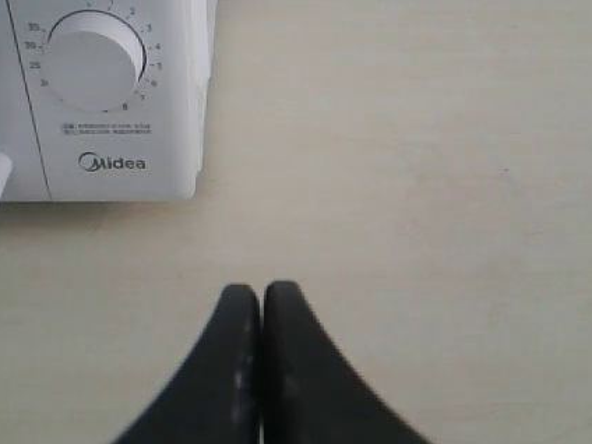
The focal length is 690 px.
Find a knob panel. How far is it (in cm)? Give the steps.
Pixel: (98, 60)
Edges: (83, 111), (104, 13)
Apparent size = sqrt((104 - 83)^2 + (111 - 13)^2) = 100 px
Physical size ≈ 5.0 cm
Distance = focal length * physical size / apparent size = 690 * 5.0 / 100 = 34.5 cm
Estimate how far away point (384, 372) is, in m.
0.318
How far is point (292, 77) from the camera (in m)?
0.549
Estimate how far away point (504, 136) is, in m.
0.480
